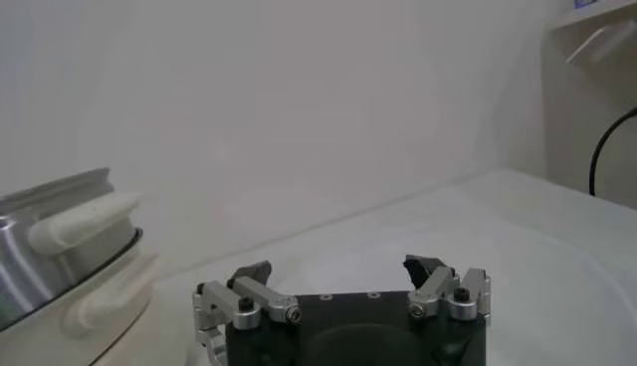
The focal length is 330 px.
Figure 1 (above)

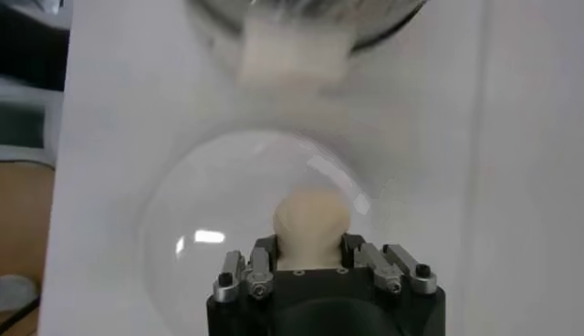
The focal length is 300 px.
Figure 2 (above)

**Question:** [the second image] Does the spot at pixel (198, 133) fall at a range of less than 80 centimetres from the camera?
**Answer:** yes

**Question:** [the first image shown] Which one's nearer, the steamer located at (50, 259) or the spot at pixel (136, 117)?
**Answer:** steamer located at (50, 259)

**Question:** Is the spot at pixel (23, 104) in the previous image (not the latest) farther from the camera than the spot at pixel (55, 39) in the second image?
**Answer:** no

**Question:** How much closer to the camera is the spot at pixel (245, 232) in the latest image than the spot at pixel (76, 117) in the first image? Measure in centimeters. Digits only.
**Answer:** 11.3

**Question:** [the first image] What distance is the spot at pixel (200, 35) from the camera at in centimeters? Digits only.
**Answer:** 51.1

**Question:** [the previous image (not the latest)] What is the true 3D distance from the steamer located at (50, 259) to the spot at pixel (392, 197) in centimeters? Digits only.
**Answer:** 49.6

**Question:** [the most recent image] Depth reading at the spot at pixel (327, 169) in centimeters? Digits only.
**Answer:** 43.6

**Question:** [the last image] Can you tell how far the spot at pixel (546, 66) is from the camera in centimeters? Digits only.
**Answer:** 51.3

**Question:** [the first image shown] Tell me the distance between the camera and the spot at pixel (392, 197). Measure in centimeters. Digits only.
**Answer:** 60.5

